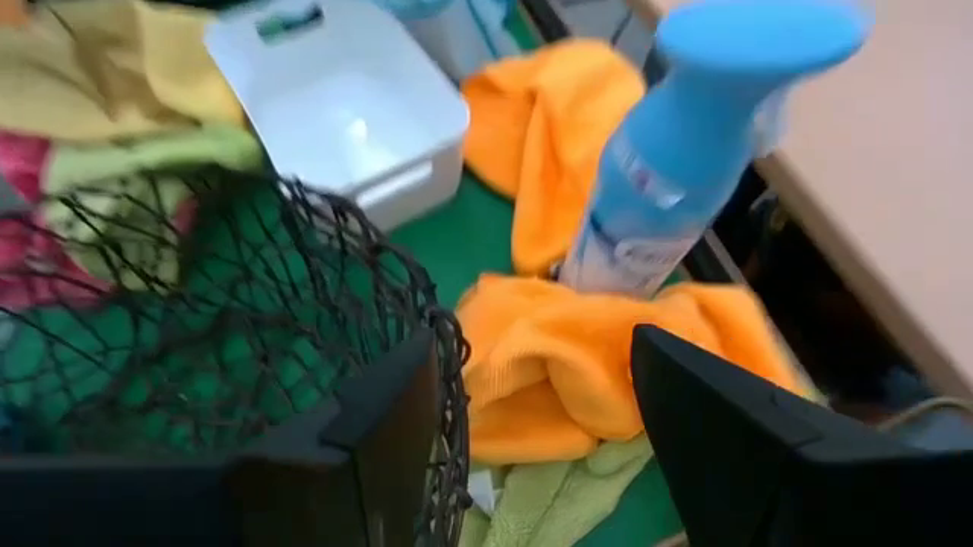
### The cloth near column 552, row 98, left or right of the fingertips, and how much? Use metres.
0.040 metres to the right.

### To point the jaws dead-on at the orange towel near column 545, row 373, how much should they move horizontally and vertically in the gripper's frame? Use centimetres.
2.0 centimetres to the right, then 8.4 centimetres down.

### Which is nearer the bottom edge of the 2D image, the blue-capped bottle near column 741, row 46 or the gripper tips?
The gripper tips.

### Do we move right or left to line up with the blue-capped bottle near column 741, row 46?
Right.

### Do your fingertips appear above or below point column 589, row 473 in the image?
Above.

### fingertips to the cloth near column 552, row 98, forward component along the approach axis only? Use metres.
Roughly 0.309 metres.

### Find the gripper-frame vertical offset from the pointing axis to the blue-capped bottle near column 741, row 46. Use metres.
0.069 metres up.

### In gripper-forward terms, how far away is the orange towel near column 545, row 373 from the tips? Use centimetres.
Roughly 12.7 centimetres.

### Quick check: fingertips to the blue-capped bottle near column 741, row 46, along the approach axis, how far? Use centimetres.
Roughly 8.3 centimetres.

